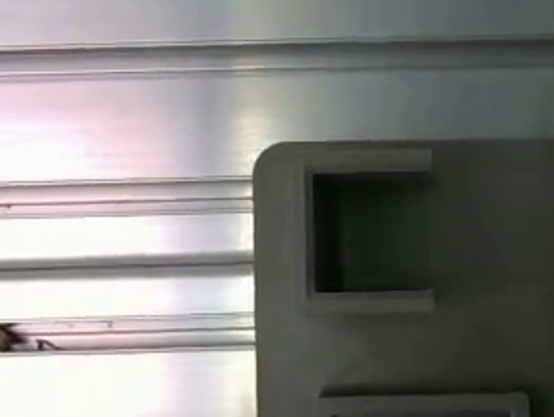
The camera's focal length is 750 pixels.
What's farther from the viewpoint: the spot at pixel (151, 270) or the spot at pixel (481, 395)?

the spot at pixel (151, 270)

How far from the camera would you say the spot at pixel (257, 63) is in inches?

around 8.9 inches

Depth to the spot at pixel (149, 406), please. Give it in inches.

around 8.7 inches

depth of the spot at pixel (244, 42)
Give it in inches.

around 8.8 inches

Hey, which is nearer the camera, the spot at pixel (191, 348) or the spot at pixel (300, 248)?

the spot at pixel (300, 248)

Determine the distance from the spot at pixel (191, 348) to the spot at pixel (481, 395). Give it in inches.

around 3.3 inches

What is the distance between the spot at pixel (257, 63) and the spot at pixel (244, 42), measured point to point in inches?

around 0.3 inches

